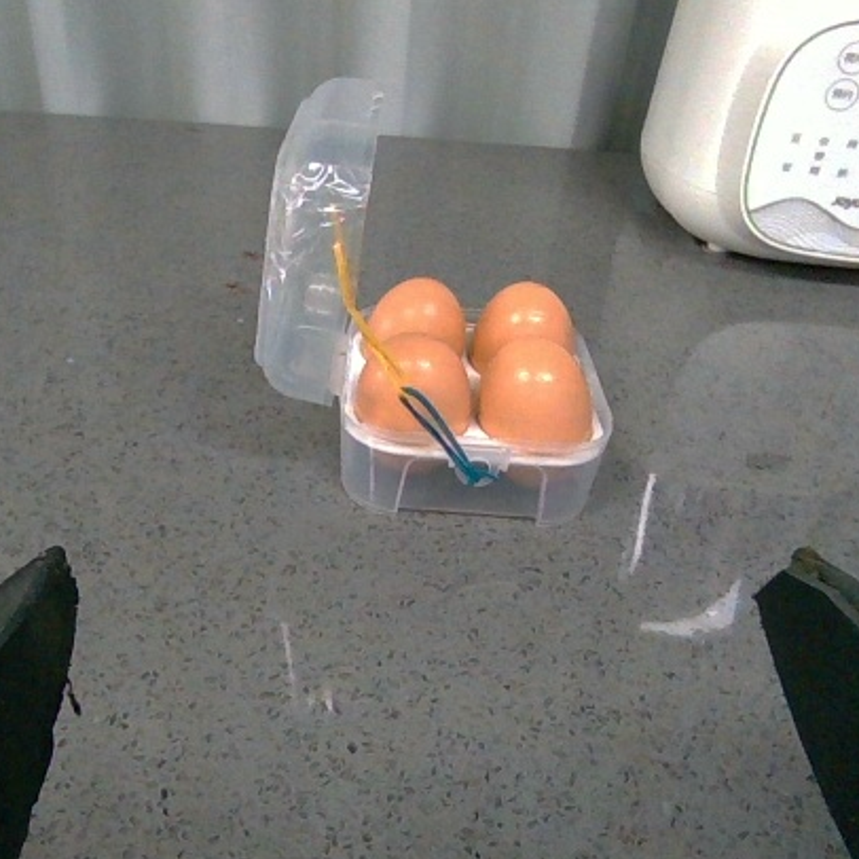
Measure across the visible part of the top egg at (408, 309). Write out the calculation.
Real span ≈ 3.4 cm
Edges: (378, 304), (463, 320)
Span in pixels = √((463 − 378)² + (320 − 304)²) = 86 px
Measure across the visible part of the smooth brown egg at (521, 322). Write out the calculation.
Real span ≈ 3.8 cm
Edges: (474, 335), (568, 310)
Span in pixels = √((568 − 474)² + (335 − 310)²) = 97 px
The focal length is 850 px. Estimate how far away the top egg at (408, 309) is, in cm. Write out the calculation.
Depth = focal length × real span / span in pixels = 850 × 3.4 / 86 = 33.6 cm
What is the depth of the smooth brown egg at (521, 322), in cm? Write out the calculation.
Depth = focal length × real span / span in pixels = 850 × 3.8 / 97 = 33.3 cm
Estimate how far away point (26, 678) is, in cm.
8.6
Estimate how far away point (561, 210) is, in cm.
60.8
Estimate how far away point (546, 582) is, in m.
0.288
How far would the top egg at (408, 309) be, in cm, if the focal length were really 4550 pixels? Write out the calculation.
Depth = focal length × real span / span in pixels = 4550 × 3.4 / 86 = 179.9 cm
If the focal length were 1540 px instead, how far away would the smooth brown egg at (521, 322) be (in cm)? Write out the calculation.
Depth = focal length × real span / span in pixels = 1540 × 3.8 / 97 = 60.3 cm
